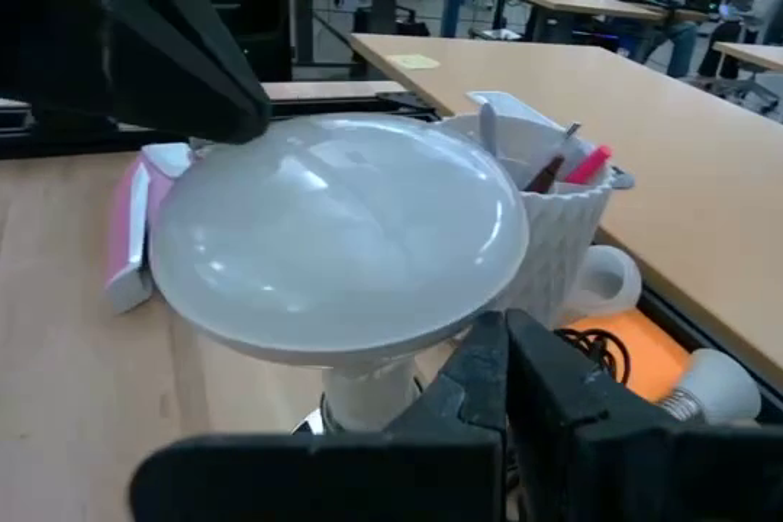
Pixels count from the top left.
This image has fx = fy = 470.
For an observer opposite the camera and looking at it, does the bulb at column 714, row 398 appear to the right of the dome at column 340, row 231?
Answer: No
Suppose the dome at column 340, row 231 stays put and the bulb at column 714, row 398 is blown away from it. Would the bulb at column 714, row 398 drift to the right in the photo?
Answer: Yes
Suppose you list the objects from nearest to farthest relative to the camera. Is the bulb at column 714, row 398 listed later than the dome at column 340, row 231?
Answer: Yes
